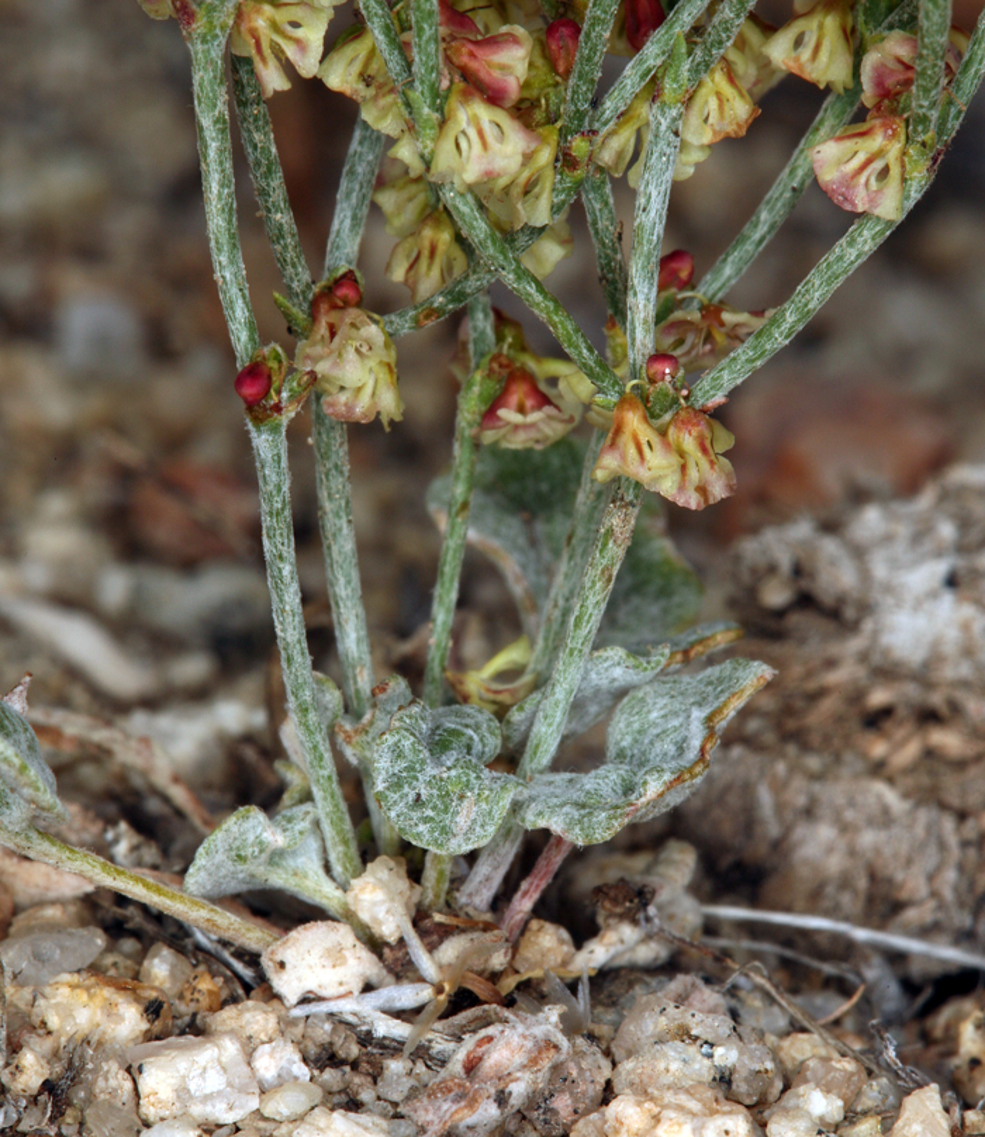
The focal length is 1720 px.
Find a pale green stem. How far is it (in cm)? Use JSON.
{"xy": [265, 448], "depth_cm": 4.5}
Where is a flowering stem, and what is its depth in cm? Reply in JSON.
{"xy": [455, 546], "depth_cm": 5.1}
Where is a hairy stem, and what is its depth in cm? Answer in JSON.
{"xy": [300, 648], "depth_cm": 4.8}
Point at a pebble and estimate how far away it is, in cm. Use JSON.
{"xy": [194, 1080], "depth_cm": 4.7}
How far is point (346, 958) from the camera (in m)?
0.05
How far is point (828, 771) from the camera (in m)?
0.06
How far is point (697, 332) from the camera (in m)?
0.05
